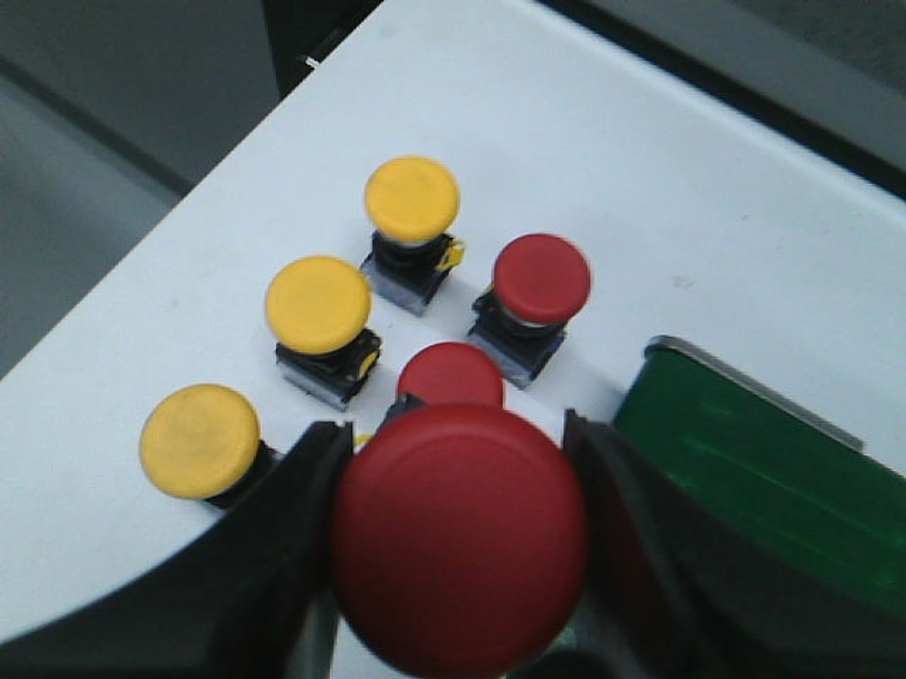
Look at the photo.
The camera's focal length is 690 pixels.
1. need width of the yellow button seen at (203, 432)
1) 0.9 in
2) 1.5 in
2
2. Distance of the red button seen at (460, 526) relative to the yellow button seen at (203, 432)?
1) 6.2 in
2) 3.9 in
1
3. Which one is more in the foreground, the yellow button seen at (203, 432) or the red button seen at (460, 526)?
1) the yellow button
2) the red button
2
